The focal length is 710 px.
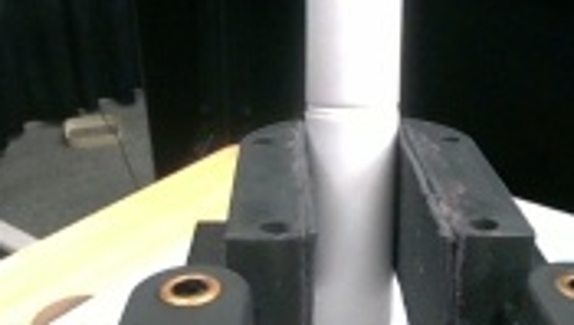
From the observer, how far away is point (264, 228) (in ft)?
0.275

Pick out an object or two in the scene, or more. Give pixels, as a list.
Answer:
- pen (355,50)

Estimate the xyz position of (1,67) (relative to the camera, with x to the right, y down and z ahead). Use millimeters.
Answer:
(-800, -262, 2057)

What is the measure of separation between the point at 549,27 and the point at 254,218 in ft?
1.916

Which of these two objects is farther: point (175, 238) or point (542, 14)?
point (542, 14)

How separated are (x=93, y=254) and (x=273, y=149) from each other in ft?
1.228

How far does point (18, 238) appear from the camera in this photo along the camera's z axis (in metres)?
1.696

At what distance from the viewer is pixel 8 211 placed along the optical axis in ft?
6.073

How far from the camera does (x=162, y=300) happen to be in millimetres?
74

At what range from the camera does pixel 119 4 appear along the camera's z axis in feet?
7.654

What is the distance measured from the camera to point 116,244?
0.465 metres

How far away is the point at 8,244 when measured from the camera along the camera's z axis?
167.0 centimetres

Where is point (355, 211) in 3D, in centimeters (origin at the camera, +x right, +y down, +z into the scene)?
(1.0, 0.7, 10.2)

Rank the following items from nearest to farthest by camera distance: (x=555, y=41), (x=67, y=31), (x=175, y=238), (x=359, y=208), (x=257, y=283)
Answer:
1. (x=257, y=283)
2. (x=359, y=208)
3. (x=175, y=238)
4. (x=555, y=41)
5. (x=67, y=31)

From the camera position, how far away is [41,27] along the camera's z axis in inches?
84.10

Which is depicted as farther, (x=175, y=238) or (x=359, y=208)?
(x=175, y=238)

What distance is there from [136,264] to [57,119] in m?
1.929

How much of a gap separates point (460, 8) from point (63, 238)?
0.404m
